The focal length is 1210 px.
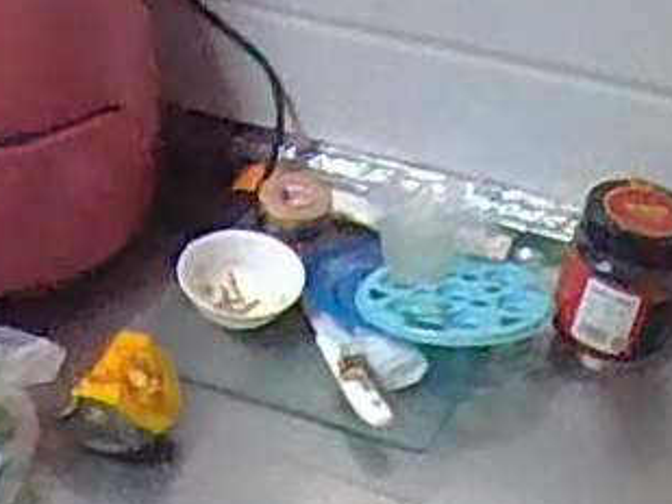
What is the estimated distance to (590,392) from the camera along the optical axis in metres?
0.81

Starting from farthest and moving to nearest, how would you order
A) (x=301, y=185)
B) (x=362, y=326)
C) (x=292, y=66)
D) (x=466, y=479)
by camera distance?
(x=292, y=66), (x=301, y=185), (x=362, y=326), (x=466, y=479)

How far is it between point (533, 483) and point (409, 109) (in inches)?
15.80

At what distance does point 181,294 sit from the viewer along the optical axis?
0.91 meters

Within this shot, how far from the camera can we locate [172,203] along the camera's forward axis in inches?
46.80

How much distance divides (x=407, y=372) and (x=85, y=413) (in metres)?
0.21

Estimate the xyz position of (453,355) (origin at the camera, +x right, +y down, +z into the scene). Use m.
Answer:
(0.080, 0.071, 0.826)

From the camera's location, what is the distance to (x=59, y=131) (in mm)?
1084

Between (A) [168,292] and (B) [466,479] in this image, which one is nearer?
(B) [466,479]

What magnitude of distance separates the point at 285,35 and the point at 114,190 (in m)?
0.26

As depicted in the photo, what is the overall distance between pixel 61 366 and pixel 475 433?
10.39 inches

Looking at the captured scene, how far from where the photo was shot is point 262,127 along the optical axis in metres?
1.11

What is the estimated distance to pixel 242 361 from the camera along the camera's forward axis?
2.890 feet

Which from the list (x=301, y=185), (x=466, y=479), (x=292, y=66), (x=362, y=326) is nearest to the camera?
(x=466, y=479)

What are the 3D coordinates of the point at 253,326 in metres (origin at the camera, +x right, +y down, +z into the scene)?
(-0.060, 0.055, 0.910)

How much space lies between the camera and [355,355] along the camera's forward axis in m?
0.85

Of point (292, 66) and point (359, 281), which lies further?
point (292, 66)

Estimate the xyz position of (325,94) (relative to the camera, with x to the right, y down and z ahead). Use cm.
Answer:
(-0.9, -13.6, 105.1)

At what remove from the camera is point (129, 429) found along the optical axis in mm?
784

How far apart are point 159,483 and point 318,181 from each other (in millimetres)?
286

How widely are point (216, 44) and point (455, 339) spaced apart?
0.35m

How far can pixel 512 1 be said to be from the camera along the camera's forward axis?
1.13 metres

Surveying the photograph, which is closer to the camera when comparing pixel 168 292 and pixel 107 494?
pixel 107 494
